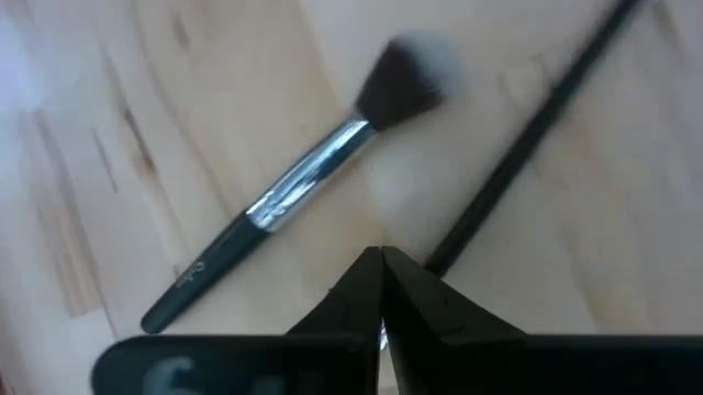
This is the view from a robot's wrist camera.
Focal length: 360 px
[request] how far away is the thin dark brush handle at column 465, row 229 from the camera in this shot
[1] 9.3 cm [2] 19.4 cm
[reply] 1
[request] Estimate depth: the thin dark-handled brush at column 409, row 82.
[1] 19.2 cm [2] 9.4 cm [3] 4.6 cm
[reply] 2
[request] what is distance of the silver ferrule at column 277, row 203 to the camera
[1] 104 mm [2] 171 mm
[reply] 1
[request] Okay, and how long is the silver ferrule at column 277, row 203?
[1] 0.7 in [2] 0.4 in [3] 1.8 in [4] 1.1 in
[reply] 3
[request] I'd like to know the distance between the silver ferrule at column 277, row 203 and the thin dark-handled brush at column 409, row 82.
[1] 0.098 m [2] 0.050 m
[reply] 2
